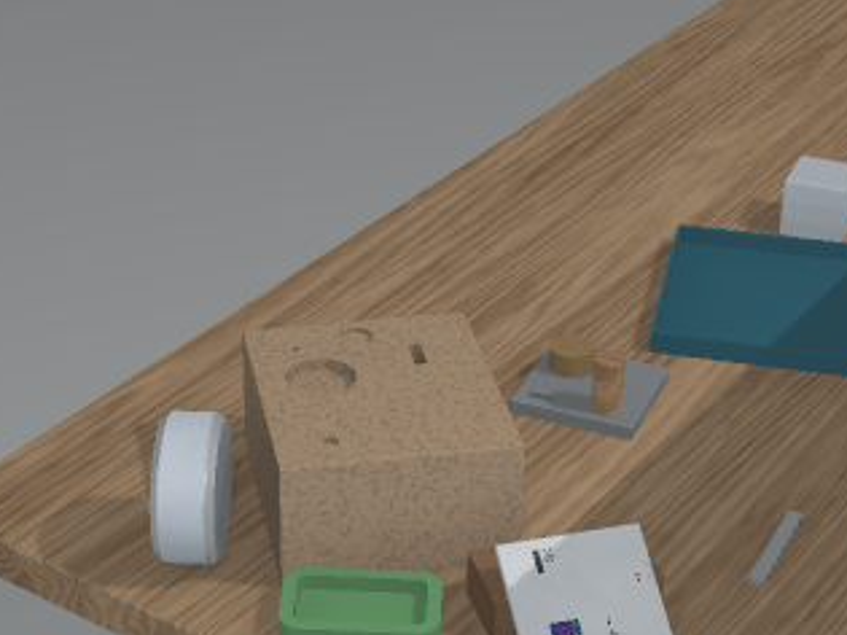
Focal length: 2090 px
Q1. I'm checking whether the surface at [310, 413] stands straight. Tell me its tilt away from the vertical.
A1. 90°.

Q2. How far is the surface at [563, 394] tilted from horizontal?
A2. 1°.

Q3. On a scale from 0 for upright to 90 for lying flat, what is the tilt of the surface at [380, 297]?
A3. 90°.

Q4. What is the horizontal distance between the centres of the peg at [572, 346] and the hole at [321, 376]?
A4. 0.204 m.

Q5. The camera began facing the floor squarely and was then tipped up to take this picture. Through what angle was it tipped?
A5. 60°.

